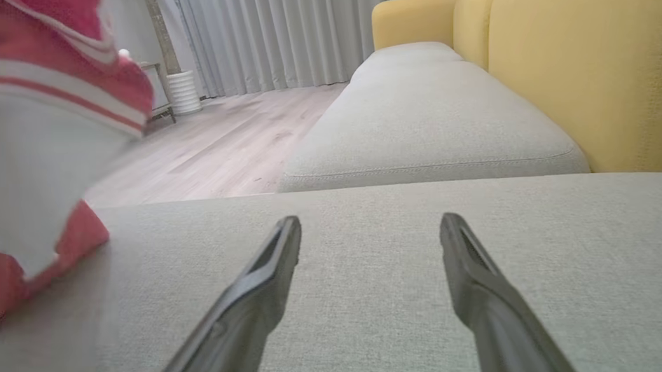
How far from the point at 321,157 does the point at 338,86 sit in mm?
3170

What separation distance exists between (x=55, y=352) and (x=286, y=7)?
12.759 ft

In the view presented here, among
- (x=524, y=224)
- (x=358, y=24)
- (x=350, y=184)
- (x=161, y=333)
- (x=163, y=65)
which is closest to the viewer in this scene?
(x=161, y=333)

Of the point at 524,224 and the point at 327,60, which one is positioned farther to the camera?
the point at 327,60

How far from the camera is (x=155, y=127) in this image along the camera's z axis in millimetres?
3083

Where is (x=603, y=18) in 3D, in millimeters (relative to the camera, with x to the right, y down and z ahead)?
(448, -278, 523)

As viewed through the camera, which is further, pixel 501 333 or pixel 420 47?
pixel 420 47

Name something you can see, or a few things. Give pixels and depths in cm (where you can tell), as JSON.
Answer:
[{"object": "potted plant", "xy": [183, 90], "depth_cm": 337.1}, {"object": "garment", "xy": [14, 80]}]

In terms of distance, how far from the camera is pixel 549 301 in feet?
0.698

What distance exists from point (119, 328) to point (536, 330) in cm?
29.7

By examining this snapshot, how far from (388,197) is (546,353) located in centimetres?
34.1

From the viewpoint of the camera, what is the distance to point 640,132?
1.526 ft

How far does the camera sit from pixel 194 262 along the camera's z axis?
32.9 centimetres

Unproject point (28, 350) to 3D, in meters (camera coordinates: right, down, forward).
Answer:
(-0.227, 0.124, 0.266)

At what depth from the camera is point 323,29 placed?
11.907ft

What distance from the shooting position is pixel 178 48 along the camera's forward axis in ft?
12.316

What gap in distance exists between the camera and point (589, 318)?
0.196 meters

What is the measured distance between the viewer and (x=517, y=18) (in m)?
1.003
